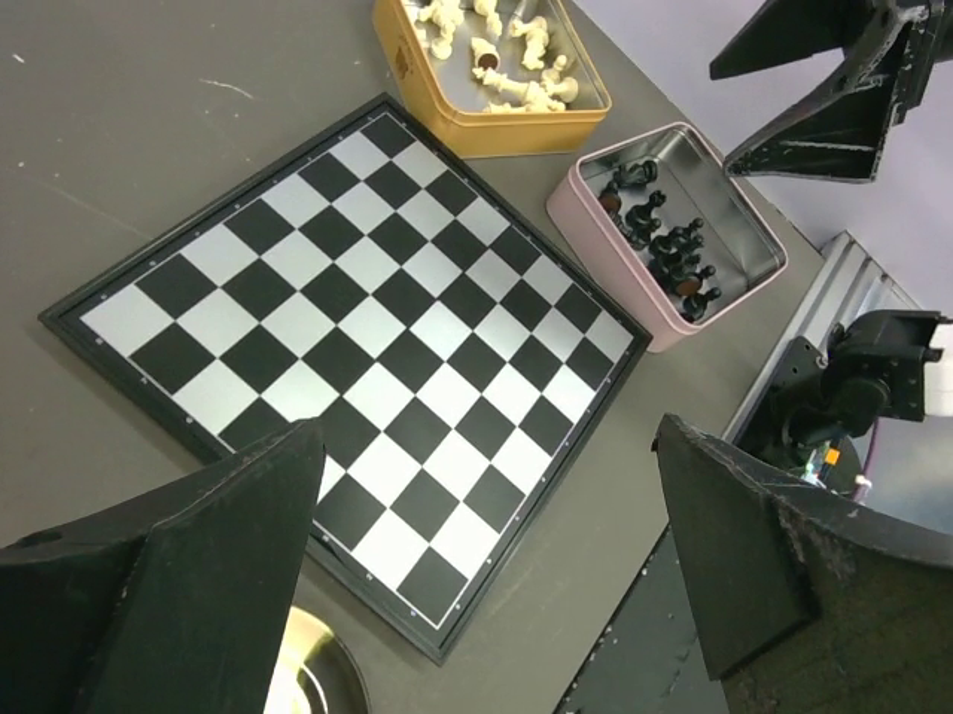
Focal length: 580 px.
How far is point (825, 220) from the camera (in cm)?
73.0
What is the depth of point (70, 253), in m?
0.371
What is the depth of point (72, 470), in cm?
32.8
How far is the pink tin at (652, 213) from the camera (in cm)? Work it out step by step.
Physical size ≈ 20.1 cm
Edges: (606, 148), (724, 312)
Size in the image = √((724 - 606)² + (312 - 148)²) = 202 px
Depth = focal length · physical size / size in the image = 580 · 20.1 / 202 = 57.7 cm
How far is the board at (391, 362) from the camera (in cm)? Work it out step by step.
Physical size ≈ 30.9 cm
Edges: (212, 205), (545, 496)
Size in the image = √((545 - 212)² + (496 - 205)²) = 442 px
Depth = focal length · physical size / size in the image = 580 · 30.9 / 442 = 40.5 cm
